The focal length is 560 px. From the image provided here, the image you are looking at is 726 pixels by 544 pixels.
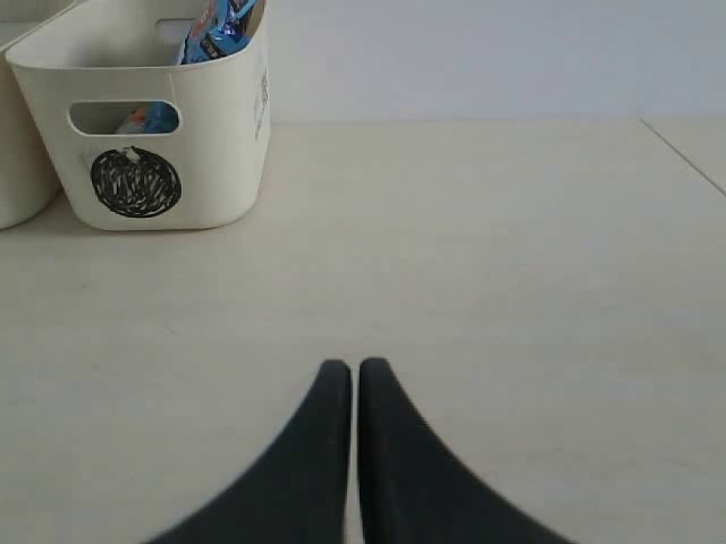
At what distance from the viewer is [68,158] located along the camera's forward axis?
1.406 ft

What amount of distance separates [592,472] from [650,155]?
0.409 metres

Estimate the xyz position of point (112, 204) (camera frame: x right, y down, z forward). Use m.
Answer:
(-0.200, -0.036, 0.452)

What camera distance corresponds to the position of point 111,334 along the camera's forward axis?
1.230 ft

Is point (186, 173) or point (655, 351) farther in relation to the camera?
point (186, 173)

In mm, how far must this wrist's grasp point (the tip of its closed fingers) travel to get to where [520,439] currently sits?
220

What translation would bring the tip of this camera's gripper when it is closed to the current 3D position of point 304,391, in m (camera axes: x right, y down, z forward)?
(-0.033, 0.054, 0.215)

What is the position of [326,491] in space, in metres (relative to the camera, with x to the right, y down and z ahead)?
(-0.004, 0.030, 0.070)

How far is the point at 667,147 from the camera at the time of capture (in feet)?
1.988

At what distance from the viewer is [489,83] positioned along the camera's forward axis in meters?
0.641

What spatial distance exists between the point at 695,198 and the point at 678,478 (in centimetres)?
31.7

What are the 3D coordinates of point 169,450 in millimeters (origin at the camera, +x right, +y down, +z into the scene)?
(-103, 109, 303)

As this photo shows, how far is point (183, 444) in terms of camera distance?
1.004ft

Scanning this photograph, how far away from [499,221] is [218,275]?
9.53 inches

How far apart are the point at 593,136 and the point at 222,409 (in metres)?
0.507

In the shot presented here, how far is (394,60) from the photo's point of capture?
0.624 metres

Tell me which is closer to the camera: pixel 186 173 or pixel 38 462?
pixel 38 462

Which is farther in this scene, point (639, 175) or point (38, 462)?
point (639, 175)

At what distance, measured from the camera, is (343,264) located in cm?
43.7

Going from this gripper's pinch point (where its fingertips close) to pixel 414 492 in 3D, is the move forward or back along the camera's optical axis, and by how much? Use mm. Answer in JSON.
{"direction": "back", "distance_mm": 51}

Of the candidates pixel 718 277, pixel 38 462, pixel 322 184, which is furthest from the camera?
pixel 322 184

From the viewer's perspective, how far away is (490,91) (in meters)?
0.647

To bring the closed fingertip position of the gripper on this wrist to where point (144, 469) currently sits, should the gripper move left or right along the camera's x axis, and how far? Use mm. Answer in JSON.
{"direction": "left", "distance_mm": 112}

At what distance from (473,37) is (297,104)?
0.209 metres

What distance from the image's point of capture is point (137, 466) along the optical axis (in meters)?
0.296

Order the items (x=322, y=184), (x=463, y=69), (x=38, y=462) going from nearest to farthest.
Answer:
(x=38, y=462)
(x=322, y=184)
(x=463, y=69)

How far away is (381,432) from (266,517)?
1.03 inches
